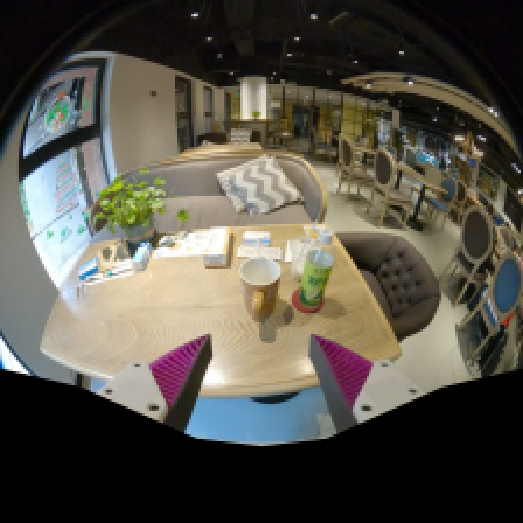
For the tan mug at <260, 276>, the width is 6.8 cm.
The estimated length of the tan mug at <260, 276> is 14.0 cm.
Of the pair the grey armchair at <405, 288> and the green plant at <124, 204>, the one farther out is the grey armchair.
